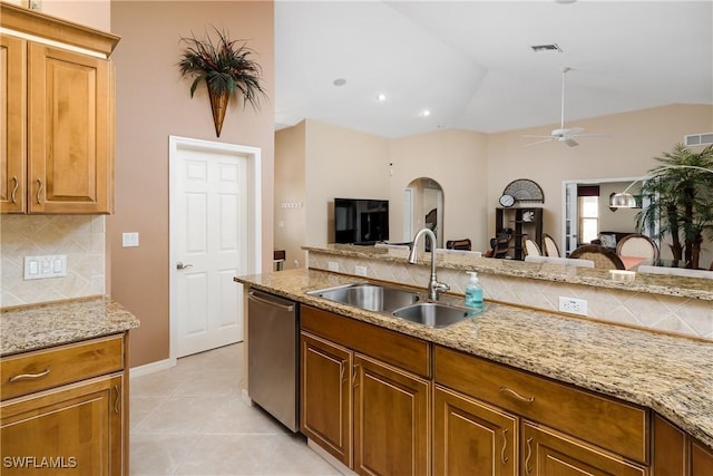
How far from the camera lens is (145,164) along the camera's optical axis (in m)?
3.23

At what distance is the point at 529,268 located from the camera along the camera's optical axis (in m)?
1.99

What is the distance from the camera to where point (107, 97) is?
185 cm

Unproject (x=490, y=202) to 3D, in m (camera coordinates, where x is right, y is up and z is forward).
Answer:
(2.96, 0.79, 8.24)

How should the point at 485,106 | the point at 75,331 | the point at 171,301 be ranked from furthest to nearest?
the point at 485,106
the point at 171,301
the point at 75,331

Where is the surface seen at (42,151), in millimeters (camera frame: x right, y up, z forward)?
(-1415, 392, 1685)

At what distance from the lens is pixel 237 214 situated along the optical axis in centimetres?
403

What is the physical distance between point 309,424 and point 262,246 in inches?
86.3

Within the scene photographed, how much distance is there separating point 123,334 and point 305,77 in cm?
468

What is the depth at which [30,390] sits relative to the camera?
1.47 metres

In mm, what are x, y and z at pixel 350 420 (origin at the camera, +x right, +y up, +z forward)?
(-31, -937, 1915)

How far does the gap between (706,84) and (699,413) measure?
19.1ft

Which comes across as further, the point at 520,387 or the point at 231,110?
the point at 231,110

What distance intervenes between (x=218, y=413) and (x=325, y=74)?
463 centimetres

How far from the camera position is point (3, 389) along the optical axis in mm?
1408

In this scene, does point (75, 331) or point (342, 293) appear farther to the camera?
point (342, 293)

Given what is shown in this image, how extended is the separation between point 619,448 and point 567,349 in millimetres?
336

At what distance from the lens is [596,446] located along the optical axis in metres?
1.14

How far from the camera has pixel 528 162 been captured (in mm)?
7676

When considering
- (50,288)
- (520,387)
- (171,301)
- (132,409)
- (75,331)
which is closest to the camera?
(520,387)

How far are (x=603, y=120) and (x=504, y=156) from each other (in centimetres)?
185

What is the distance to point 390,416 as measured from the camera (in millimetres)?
1723

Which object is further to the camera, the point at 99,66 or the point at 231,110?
the point at 231,110
